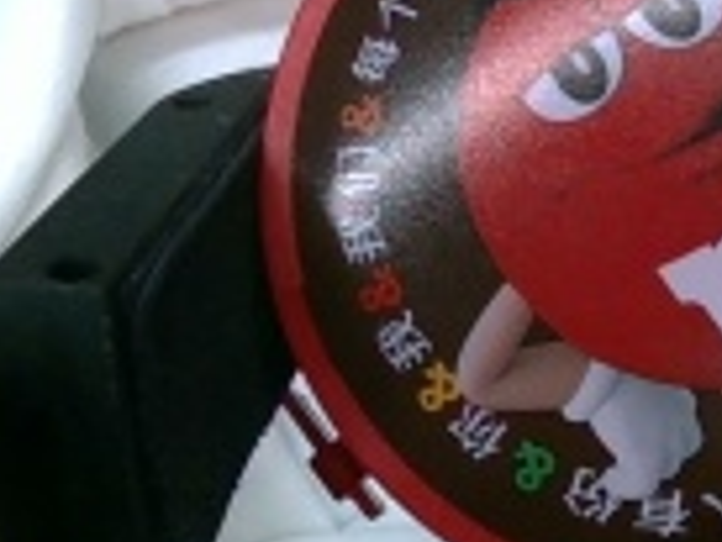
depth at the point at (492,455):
7.3cm
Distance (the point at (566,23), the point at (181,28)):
23.3cm
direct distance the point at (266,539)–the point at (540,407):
21.4cm
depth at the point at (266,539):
27.8cm
